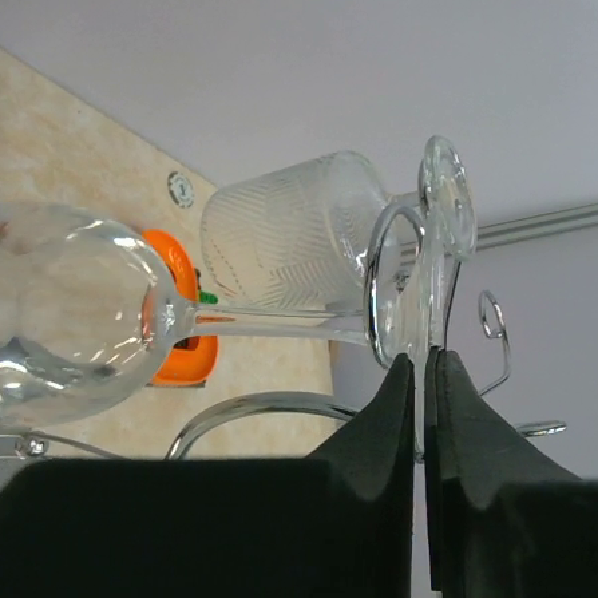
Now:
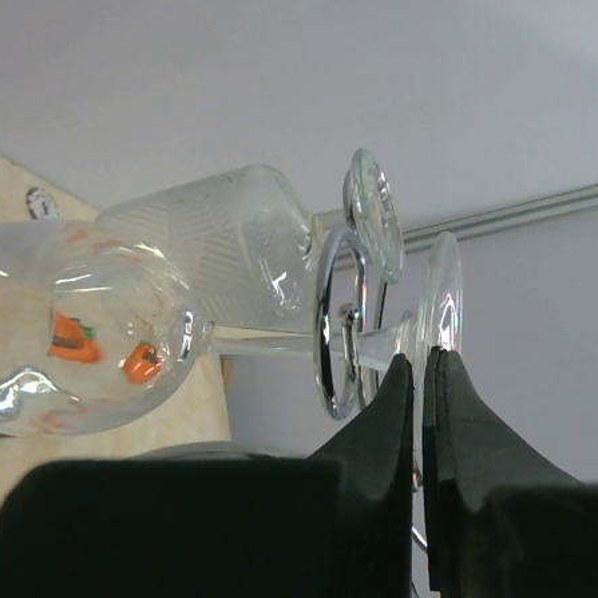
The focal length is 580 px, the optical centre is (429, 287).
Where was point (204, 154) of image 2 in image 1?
[319, 142]
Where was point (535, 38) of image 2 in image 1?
out of view
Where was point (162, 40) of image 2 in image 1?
[282, 38]
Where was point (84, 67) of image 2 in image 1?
[217, 64]
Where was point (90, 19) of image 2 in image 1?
[222, 21]
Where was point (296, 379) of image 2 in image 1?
hidden
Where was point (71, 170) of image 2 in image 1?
[205, 156]
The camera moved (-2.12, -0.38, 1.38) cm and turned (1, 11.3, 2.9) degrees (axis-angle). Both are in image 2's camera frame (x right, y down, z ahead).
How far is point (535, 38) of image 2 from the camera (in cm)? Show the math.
Match in image 1: out of view, so can't triangulate
Estimated depth: about 54.8 cm
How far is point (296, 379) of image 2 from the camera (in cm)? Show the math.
Match in image 1: hidden, so can't triangulate
Estimated depth: about 95.1 cm
